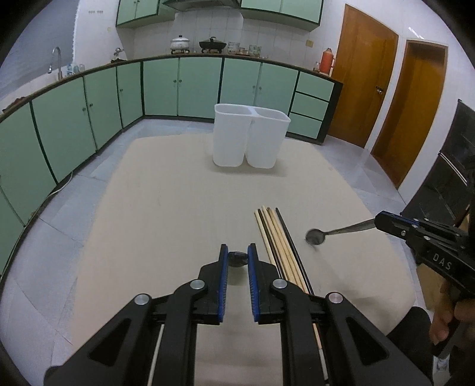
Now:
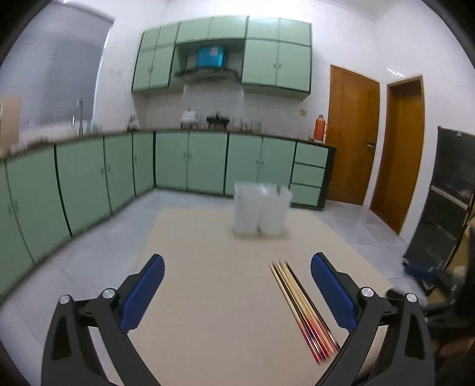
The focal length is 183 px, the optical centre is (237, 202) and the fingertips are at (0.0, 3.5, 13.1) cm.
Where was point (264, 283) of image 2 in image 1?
[243, 226]
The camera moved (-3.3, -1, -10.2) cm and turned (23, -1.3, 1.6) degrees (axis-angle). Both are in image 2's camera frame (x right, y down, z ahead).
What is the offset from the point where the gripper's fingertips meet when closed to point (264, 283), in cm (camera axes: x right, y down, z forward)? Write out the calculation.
In image 1: (243, 226)
Lens distortion: too large to triangulate
Depth ~ 32.9 cm
Right of the camera ~ 5.3 cm
Down from the camera ~ 15.8 cm
From the fingertips = (right, down, depth) - fingertips = (5.3, 15.8, 32.9) - (0.0, 3.5, 13.1) = (5.3, 12.3, 19.8) cm
If I closed now, would that point be between the fingertips? no
